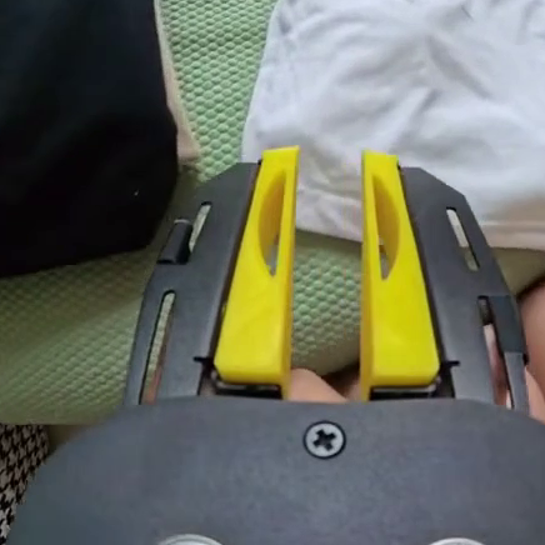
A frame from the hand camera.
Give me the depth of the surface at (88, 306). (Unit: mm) 222 mm
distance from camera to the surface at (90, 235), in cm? 18.5 cm
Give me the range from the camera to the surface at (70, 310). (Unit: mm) 221 mm
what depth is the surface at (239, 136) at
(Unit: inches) 8.5 in
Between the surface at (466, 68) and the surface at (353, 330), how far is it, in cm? 22.8 cm
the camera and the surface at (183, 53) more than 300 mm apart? No
